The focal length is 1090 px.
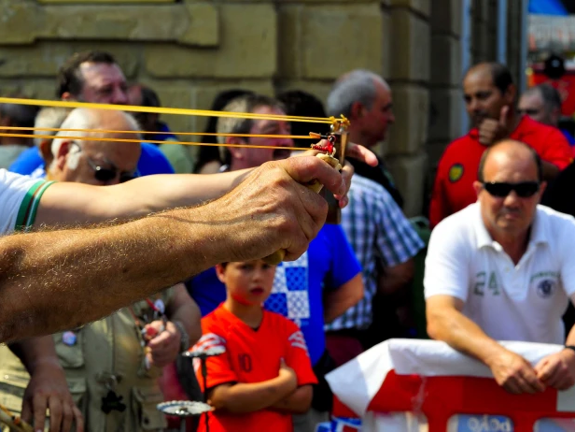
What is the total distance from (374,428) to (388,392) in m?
0.16

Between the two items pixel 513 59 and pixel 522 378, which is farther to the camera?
pixel 513 59

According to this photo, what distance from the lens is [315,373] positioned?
4710mm

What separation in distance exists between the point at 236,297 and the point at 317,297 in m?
0.57

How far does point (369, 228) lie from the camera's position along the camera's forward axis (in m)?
5.26

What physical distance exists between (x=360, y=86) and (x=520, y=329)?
2.08 metres

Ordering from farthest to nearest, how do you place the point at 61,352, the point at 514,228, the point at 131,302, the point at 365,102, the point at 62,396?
1. the point at 365,102
2. the point at 514,228
3. the point at 61,352
4. the point at 62,396
5. the point at 131,302

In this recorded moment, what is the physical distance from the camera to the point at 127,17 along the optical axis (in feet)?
23.5

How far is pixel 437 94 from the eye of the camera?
1027 centimetres

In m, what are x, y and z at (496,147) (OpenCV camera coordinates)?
(0.88, -0.29, 4.61)

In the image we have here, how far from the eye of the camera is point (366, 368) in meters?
4.26

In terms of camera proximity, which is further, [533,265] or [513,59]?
[513,59]

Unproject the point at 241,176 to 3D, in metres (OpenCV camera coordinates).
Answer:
(-0.12, -0.10, 2.83)

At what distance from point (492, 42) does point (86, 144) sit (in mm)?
13584

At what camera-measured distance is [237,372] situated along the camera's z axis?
4.08 m

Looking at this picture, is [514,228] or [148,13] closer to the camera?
[514,228]

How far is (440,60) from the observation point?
1007 centimetres

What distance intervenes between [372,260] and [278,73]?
2.13 m

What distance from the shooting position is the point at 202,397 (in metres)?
4.16

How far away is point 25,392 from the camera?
3252 mm

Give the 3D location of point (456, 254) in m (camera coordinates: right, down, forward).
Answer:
(0.68, 0.16, 4.41)

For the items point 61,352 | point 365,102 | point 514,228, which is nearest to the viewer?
point 61,352

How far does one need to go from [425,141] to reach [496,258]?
4443 mm
